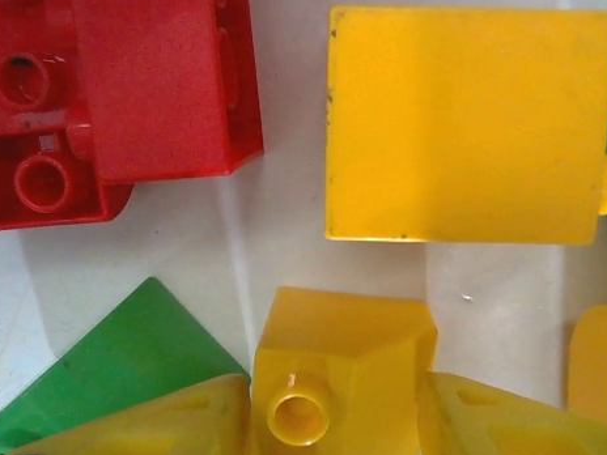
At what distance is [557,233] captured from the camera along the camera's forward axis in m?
0.070

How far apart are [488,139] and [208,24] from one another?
0.040 m

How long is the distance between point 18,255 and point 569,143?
0.348 feet

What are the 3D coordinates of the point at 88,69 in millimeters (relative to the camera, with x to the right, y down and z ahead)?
(-29, -21, 69)

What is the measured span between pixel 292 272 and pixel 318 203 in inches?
0.61

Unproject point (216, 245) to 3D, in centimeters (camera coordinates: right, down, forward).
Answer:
(-1.8, 0.4, 10.7)

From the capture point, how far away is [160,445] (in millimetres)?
74

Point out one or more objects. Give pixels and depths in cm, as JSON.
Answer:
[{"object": "small yellow brick", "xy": [332, 399], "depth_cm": 8.3}]

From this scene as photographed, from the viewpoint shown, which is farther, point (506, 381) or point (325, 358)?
point (506, 381)

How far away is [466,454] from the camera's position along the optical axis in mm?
64

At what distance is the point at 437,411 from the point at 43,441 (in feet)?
0.184

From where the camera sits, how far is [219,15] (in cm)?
7.6

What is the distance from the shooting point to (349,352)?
8.4 centimetres

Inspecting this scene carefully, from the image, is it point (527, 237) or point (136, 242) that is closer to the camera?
point (527, 237)

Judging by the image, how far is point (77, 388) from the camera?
89 mm

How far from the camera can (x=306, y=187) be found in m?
0.102

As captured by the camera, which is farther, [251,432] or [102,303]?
[102,303]

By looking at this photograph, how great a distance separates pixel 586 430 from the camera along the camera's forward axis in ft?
0.222
